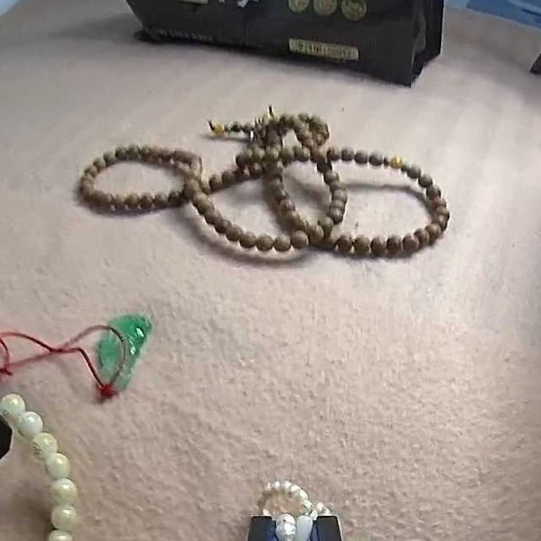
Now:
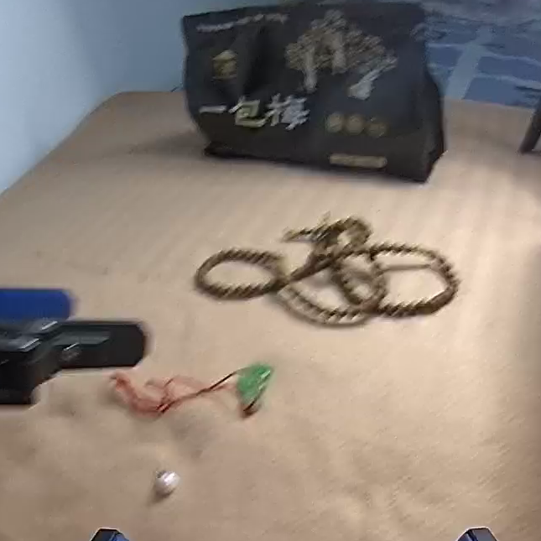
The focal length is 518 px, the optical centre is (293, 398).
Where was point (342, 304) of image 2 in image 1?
[273, 230]
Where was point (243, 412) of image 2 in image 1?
[100, 392]
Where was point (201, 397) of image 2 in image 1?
[47, 362]
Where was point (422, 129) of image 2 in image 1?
[413, 18]
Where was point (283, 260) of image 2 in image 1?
[199, 162]
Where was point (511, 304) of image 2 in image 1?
[523, 259]
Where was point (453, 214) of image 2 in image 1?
[445, 125]
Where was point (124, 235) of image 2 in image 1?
[11, 129]
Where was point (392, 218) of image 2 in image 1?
[360, 120]
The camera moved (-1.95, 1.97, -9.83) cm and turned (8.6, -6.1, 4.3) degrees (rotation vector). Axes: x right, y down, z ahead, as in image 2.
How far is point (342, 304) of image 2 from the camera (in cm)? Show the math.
Match in image 1: (273, 230)
Lens distortion: too large to triangulate
Depth: about 30.3 cm
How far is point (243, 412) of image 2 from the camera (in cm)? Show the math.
Match in image 1: (100, 392)
Lens distortion: too large to triangulate
Depth: about 26.3 cm
